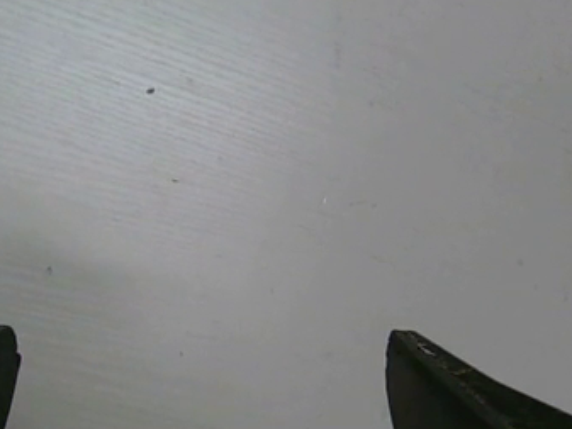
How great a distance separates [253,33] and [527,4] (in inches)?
6.73

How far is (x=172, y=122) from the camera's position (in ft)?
1.065

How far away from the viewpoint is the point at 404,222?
1.227ft

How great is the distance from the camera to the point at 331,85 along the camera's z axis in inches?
14.13

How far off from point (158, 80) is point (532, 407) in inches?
10.27

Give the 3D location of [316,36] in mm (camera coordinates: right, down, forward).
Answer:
(15, -92, 356)

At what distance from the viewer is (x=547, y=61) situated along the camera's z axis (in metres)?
0.414

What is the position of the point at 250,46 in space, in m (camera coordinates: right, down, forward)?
(-0.019, -0.084, 0.341)

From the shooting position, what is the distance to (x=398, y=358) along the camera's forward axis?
141 millimetres

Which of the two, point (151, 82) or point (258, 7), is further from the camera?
point (258, 7)

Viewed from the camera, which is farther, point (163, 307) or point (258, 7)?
point (258, 7)

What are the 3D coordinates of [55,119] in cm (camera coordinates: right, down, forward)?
(-10.7, -4.4, 30.3)

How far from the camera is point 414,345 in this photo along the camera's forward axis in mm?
133

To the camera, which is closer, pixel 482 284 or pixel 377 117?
pixel 377 117

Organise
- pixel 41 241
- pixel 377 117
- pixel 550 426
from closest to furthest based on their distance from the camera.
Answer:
1. pixel 550 426
2. pixel 41 241
3. pixel 377 117

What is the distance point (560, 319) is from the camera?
0.416 m

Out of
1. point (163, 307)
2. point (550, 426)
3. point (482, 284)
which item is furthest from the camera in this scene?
point (482, 284)

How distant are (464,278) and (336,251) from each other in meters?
0.082

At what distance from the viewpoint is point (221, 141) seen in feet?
1.097

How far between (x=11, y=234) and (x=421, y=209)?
0.217m

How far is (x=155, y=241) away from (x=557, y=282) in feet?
0.810

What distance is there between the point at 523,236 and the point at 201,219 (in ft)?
0.645

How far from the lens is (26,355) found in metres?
0.294
